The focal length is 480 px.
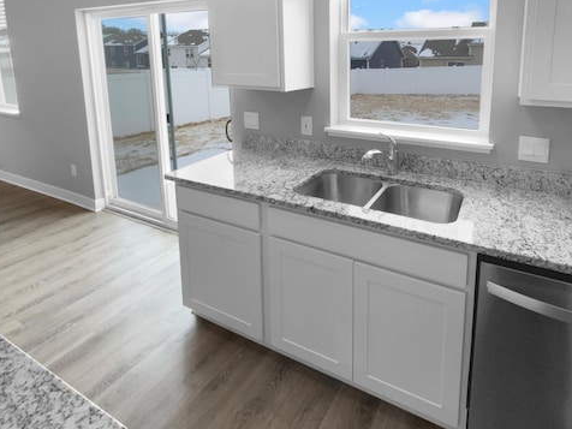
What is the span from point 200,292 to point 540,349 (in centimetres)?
175

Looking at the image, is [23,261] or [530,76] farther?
[23,261]

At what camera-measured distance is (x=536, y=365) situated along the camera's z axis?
1571mm

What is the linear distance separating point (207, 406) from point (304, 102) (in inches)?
68.0

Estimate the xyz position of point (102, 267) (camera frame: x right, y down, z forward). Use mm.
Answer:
(-1333, 383, 3573)

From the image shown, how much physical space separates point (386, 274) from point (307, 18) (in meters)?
1.52

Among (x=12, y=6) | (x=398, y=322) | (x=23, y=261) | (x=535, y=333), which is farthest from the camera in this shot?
(x=12, y=6)

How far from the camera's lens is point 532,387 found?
1.60 metres

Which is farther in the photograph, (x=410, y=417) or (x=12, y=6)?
(x=12, y=6)

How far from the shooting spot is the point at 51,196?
5.23 metres

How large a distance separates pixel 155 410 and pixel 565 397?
5.43 ft

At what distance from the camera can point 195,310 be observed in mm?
2761

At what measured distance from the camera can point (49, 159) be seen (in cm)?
510

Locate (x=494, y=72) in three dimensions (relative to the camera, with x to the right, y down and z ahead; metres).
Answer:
(0.98, -0.67, 2.15)

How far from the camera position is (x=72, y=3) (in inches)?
166

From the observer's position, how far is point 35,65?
4.84 meters

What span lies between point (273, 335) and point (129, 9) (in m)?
3.00

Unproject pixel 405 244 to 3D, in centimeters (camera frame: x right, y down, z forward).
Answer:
(46, 12, 182)

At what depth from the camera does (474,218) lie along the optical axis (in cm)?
185

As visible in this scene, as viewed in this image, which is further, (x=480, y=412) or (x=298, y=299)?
(x=298, y=299)

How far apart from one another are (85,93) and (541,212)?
13.1 feet

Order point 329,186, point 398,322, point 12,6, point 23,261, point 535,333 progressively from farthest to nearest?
1. point 12,6
2. point 23,261
3. point 329,186
4. point 398,322
5. point 535,333

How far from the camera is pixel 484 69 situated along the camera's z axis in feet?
7.45
